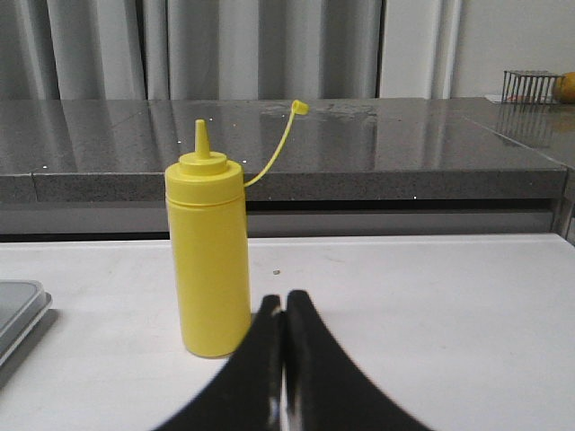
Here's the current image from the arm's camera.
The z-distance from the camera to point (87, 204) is 24 in.
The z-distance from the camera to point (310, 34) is 43 in.
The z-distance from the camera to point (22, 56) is 44 in.
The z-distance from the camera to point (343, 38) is 43 in.
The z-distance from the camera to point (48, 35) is 43 in.
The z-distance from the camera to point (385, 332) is 17 in.
